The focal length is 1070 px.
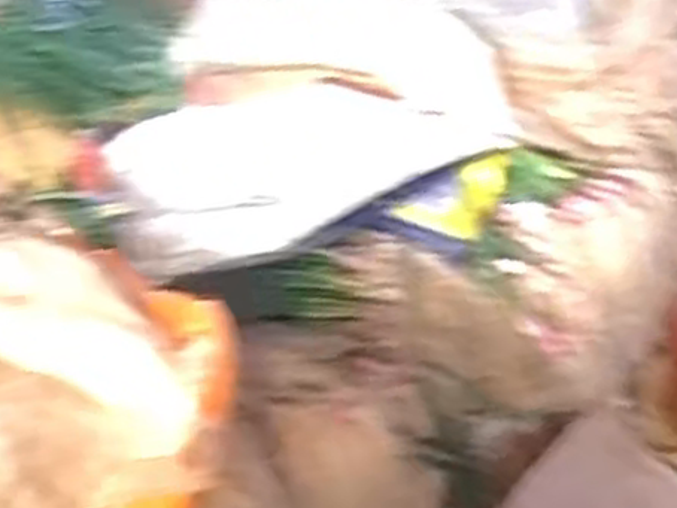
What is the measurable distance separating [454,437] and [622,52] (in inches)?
16.95

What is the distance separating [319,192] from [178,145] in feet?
0.730

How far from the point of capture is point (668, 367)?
1.351m

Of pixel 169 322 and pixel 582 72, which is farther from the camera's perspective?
pixel 582 72

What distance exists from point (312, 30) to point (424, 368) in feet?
1.418

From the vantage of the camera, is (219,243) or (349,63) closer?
(219,243)

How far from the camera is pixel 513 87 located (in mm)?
1144

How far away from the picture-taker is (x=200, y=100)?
1.250m

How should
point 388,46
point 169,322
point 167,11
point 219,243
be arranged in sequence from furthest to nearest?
point 167,11
point 388,46
point 219,243
point 169,322

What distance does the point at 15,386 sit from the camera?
856 mm

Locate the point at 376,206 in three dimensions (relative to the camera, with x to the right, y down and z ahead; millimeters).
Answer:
(38, -48, 1083)

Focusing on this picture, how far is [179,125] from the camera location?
124.0 cm

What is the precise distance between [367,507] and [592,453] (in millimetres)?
348

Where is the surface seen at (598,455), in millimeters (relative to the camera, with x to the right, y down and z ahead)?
(279, 216, 1144)

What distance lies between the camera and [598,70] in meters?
1.115

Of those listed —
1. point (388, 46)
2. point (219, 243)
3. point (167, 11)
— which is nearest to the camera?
point (219, 243)

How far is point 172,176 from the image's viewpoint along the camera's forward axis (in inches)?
48.04

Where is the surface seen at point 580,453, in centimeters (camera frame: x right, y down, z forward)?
(25.9, 21.4, 114.1)

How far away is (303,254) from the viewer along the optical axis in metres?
1.068

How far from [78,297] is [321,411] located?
22.9cm

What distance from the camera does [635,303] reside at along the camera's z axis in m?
1.172

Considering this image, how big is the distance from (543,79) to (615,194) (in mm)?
143
